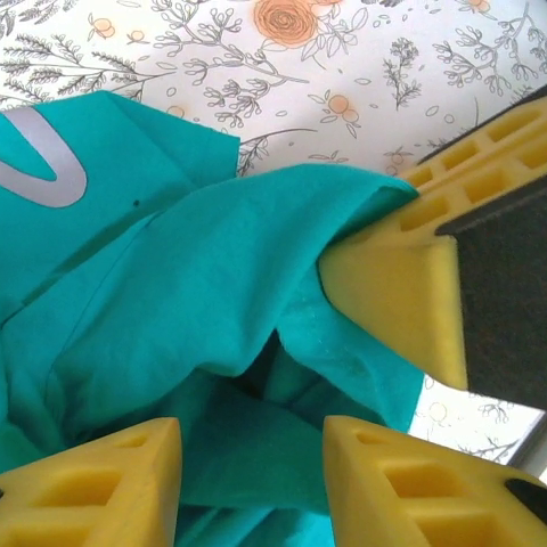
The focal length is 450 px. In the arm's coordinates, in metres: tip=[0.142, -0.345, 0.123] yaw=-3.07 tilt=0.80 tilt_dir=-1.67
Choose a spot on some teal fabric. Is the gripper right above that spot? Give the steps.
Teal fabric: pixel (41, 329)
Spot straight below the gripper: (210, 431)
Gap right in the picture ~ -0.062 m
Gap up in the picture ~ 0.034 m
Picture right, in the arm's axes = (cos(yaw), sin(yaw)) = (cos(-3.07), sin(-3.07)) = (-0.997, -0.072)
Picture up, in the arm's axes = (-sin(yaw), cos(yaw)) = (0.072, -0.997)
Move = gap right * picture right + gap up * picture up = -0.062 * (-0.997, -0.072) + 0.034 * (0.072, -0.997) = (0.064, -0.029) m
New position = tip + move = (0.142, -0.345) + (0.064, -0.029) = (0.206, -0.374) m
Distance to move = sqrt(0.064**2 + (-0.029)**2) = 0.070 m
Lined up (within 0.02 m)? 0.070 >= 0.02, so no
